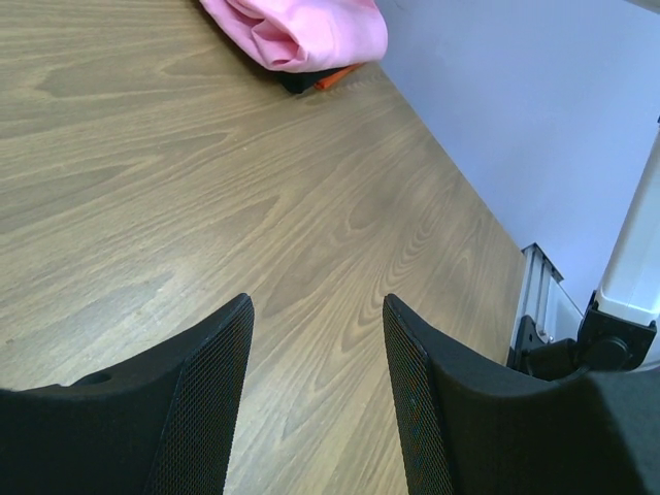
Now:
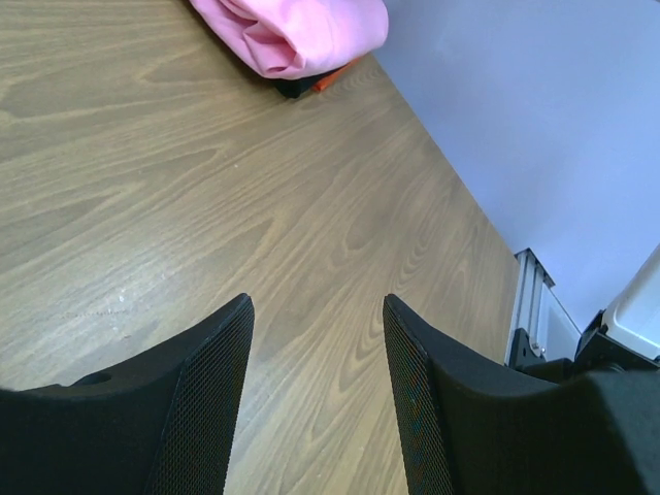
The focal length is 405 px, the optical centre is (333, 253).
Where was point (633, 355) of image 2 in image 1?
[628, 325]
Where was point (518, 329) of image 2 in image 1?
[524, 316]
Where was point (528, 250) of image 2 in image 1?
[535, 245]
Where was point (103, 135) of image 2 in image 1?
[127, 115]
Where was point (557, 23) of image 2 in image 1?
[548, 22]
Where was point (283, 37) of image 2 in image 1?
[287, 33]
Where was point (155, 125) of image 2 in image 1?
[172, 109]
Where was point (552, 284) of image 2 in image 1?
[560, 278]
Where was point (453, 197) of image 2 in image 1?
[456, 191]
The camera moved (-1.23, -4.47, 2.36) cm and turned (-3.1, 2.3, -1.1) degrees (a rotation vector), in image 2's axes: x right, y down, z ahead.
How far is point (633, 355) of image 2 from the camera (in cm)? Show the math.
Match in image 1: (628, 325)
Lens distortion: small
Corrected for the turn = (628, 325) rotated by (3.1, -2.3, 1.1) degrees = (600, 306)
Shift in y = 306 - 355 = -49 px
Pixels from centre = 306 - 253 = 53 px
Depth = (focal length * move down - pixels from centre * move ahead) / shift = (405 * (-4.47) - 53 * 2.36) / (-49) = (-1810.35 - 125.08) / (-49) = -1935.43 / (-49) = 39.5 cm
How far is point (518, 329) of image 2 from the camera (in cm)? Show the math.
Match in image 1: (524, 316)
Lens distortion: small
Corrected for the turn = (524, 316) rotated by (3.1, -2.3, 1.1) degrees = (502, 296)
Shift in y = 296 - 329 = -33 px
Pixels from centre = 296 - 253 = 43 px
Depth = (focal length * move down - pixels from centre * move ahead) / shift = (405 * (-4.47) - 43 * 2.36) / (-33) = (-1810.35 - 101.48) / (-33) = -1911.83 / (-33) = 57.9 cm
